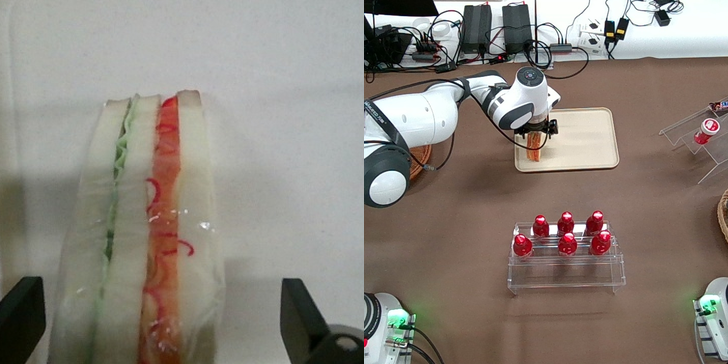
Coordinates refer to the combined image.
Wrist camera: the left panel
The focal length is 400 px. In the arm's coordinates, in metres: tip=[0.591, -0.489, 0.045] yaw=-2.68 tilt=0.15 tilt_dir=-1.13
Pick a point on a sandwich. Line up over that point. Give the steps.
Sandwich: pixel (146, 253)
Spot straight below the gripper: (166, 283)
Offset right in the image ≈ -0.004 m
Offset up in the image ≈ 0.019 m
Image right, in the arm's axes = (cos(yaw), sin(yaw)) = (cos(-2.68), sin(-2.68)) = (-0.895, -0.445)
Image up, in the arm's axes = (-sin(yaw), cos(yaw)) = (0.445, -0.895)
Move = offset right × image right + offset up × image up = -0.004 × (-0.895, -0.445) + 0.019 × (0.445, -0.895) = (0.012, -0.015) m
Goal = tip + move = (0.591, -0.489) + (0.012, -0.015) = (0.603, -0.504) m
Length of the move = √(0.012² + (-0.015)²) = 0.019 m
Lined up before the move (within 0.02 m)? 0.019 < 0.02, so yes
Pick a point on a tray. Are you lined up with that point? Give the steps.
Tray: pixel (359, 55)
Spot straight below the gripper: (166, 283)
Offset right in the image ≈ 0.096 m
Offset up in the image ≈ 0.101 m
Image right, in the arm's axes = (cos(yaw), sin(yaw)) = (cos(-2.68), sin(-2.68)) = (-0.895, -0.445)
Image up, in the arm's axes = (-sin(yaw), cos(yaw)) = (0.445, -0.895)
Move = offset right × image right + offset up × image up = 0.096 × (-0.895, -0.445) + 0.101 × (0.445, -0.895) = (-0.041, -0.133) m
Goal = tip + move = (0.591, -0.489) + (-0.041, -0.133) = (0.550, -0.622) m
Length of the move = √((-0.041)² + (-0.133)²) = 0.139 m
Lined up (within 0.02 m)? 0.139 ≥ 0.02, so no
